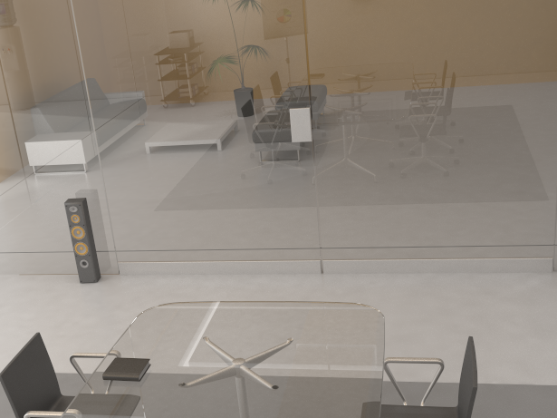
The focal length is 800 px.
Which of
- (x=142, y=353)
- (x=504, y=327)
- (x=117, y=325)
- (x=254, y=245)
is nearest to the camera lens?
(x=142, y=353)

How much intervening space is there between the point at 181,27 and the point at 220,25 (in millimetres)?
290

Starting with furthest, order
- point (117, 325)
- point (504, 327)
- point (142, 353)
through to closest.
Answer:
point (117, 325)
point (504, 327)
point (142, 353)

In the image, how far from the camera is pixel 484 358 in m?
4.96

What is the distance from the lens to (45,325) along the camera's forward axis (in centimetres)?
589

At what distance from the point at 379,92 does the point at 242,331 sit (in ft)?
8.07

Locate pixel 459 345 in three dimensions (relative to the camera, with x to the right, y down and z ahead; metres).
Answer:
(1.15, 0.87, 5.14)

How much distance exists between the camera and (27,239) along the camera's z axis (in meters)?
6.72

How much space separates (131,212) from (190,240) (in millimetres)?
528

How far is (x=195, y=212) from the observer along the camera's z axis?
6.36 meters

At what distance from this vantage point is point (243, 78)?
5.93 m

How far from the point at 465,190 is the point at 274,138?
4.75 feet

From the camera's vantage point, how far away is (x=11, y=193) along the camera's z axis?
6600 millimetres

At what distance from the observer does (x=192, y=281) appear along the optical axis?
21.1 feet

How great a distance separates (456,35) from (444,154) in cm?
83

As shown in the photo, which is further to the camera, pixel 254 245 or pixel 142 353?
pixel 254 245

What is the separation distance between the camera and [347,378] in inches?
138

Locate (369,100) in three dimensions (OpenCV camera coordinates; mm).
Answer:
(642, -770, 5828)

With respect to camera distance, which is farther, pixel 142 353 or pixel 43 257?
pixel 43 257

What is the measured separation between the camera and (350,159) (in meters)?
6.00

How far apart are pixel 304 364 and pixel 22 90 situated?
3.74 metres

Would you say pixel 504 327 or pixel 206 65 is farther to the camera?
pixel 206 65

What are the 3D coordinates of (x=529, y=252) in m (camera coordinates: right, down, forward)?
(1.85, 0.32, 6.02)
